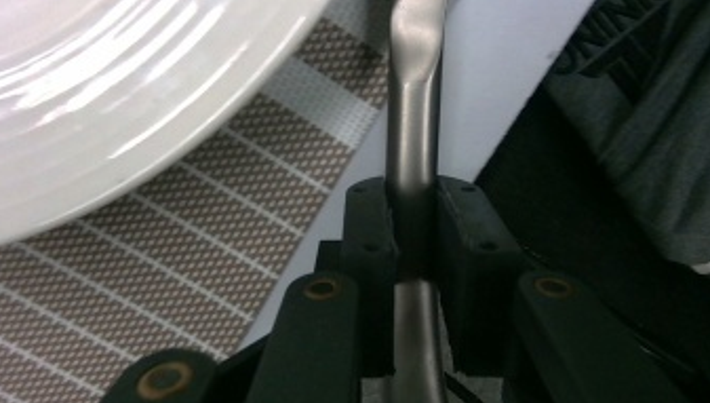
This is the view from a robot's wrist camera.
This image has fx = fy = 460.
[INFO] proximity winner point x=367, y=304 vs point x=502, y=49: point x=367, y=304
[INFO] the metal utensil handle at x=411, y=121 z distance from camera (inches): 3.5
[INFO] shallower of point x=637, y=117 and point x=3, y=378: point x=3, y=378
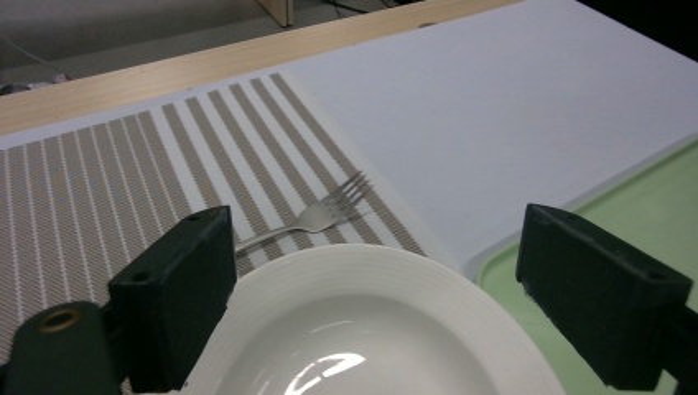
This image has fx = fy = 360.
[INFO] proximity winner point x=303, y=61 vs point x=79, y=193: point x=79, y=193
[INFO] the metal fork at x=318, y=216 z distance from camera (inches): 11.1
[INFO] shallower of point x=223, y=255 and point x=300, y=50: point x=223, y=255
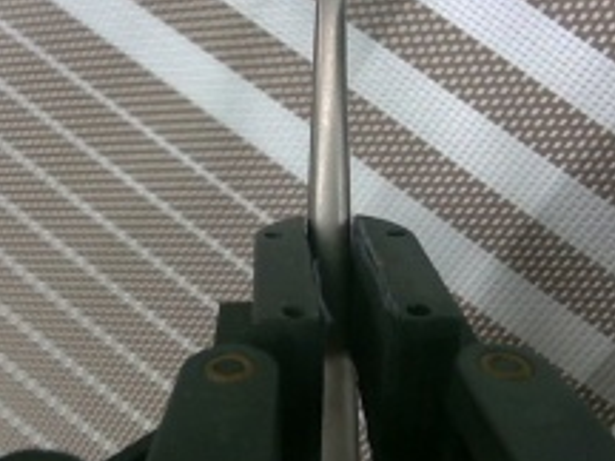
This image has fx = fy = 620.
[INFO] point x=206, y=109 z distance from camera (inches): 5.7
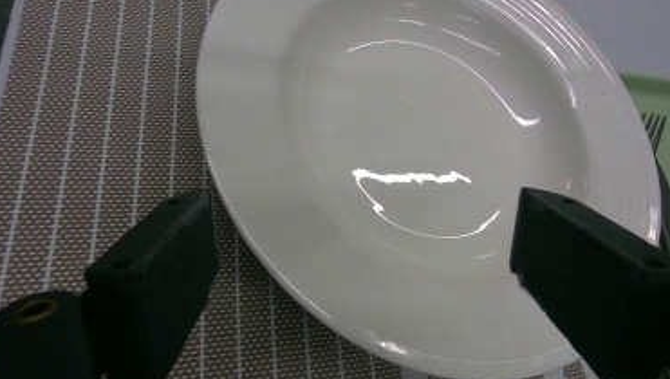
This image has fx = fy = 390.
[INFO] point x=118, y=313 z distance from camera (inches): 2.5
